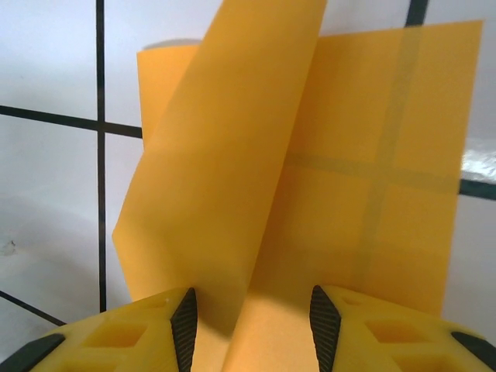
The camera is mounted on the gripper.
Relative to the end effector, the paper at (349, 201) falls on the right.
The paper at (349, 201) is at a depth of 3.4 inches.
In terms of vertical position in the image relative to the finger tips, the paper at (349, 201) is further up.
